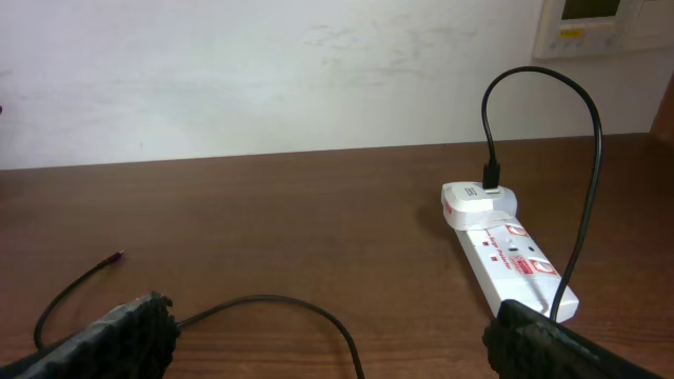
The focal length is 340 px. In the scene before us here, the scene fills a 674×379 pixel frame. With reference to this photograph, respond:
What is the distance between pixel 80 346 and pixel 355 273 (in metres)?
0.298

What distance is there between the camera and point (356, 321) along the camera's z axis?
0.296 meters

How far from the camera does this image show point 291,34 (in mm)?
535

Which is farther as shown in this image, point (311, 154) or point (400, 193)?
point (311, 154)

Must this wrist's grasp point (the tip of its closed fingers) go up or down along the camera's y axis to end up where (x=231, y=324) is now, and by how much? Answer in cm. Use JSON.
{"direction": "down", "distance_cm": 8.6}

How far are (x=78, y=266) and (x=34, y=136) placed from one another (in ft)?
1.275

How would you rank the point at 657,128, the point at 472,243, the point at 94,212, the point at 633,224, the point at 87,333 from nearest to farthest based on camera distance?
the point at 87,333 → the point at 472,243 → the point at 633,224 → the point at 94,212 → the point at 657,128

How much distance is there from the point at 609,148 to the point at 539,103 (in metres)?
0.133

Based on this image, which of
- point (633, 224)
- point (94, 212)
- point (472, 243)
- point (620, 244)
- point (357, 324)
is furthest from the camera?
point (94, 212)

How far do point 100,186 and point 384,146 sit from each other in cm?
49.0

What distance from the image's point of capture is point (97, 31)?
52.9 cm

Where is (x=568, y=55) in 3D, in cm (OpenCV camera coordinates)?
(37.6, -21.3, 54.2)

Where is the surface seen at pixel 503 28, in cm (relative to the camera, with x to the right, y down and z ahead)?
(26.7, -25.1, 53.3)

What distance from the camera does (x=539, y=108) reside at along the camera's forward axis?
59.8 cm

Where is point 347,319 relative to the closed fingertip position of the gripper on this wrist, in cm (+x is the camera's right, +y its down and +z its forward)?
(1.2, 8.0, 20.4)

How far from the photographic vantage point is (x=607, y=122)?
1.996 ft

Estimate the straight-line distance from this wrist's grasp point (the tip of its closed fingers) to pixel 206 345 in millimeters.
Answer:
238

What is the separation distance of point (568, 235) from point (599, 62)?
1.182 ft

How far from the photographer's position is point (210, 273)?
362 mm

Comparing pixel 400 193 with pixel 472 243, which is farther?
pixel 400 193

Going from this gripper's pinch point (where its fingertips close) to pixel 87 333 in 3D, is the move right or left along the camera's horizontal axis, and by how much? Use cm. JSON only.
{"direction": "left", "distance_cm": 5.0}

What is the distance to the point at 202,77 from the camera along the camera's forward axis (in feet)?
1.855

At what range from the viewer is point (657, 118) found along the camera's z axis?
1.974 feet

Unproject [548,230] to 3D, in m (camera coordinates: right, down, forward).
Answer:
(0.246, 0.048, 0.389)

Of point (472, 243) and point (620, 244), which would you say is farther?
point (620, 244)

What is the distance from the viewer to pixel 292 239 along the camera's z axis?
405 millimetres

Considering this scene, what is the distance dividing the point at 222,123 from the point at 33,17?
31.4cm
